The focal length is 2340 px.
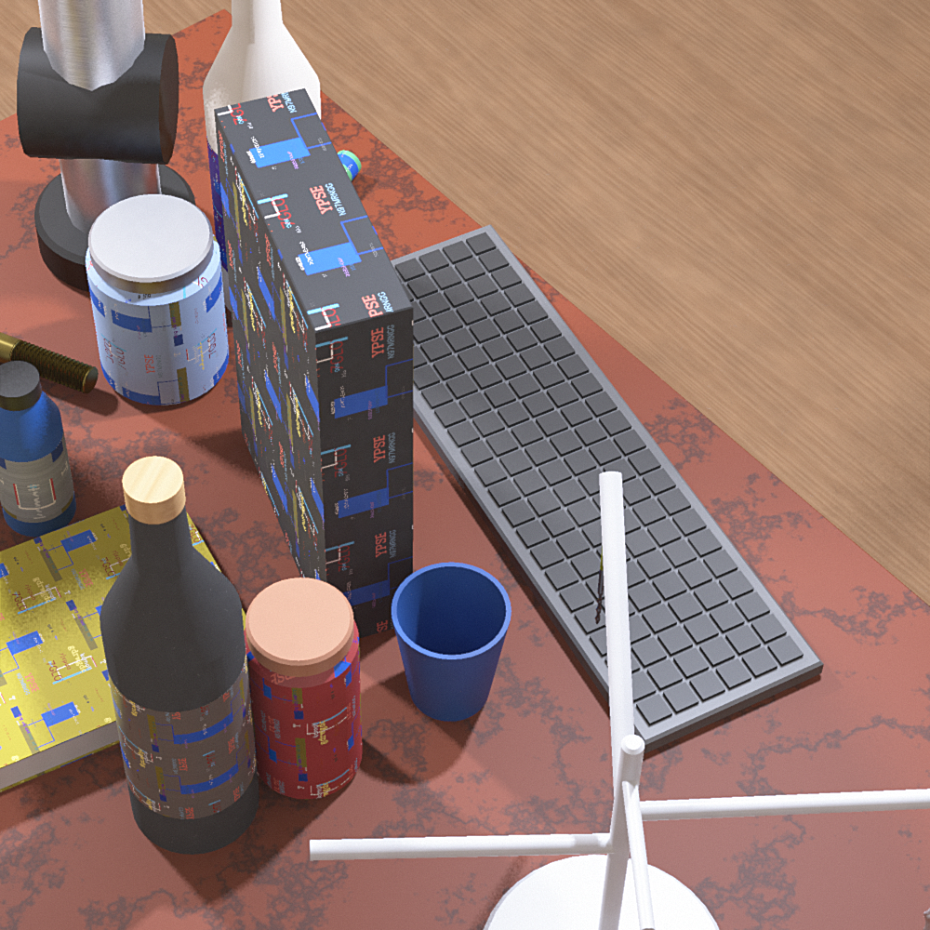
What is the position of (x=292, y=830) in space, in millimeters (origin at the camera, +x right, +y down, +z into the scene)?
(-102, 216, 1384)

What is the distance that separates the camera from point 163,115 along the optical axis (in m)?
1.565

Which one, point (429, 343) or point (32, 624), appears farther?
point (429, 343)

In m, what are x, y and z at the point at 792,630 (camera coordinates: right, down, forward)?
(0.205, 0.103, 1.467)

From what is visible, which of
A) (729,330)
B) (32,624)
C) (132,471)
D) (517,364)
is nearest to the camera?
(132,471)

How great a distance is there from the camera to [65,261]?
1641mm

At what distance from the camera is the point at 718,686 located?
1.435 metres

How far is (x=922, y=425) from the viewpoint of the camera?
8.528 feet

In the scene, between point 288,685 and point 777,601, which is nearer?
point 288,685

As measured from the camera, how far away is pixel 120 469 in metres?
1.558

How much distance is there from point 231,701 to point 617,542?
0.235 metres

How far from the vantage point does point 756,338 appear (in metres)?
2.678

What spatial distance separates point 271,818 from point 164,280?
355mm

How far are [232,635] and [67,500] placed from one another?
0.308m

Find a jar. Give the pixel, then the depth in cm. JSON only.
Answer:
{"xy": [157, 299], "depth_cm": 151.1}

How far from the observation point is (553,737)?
1430 mm

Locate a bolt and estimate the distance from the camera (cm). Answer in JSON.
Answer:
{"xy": [49, 364], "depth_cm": 158.6}

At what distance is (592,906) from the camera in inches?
52.77

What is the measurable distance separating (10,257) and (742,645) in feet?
1.991
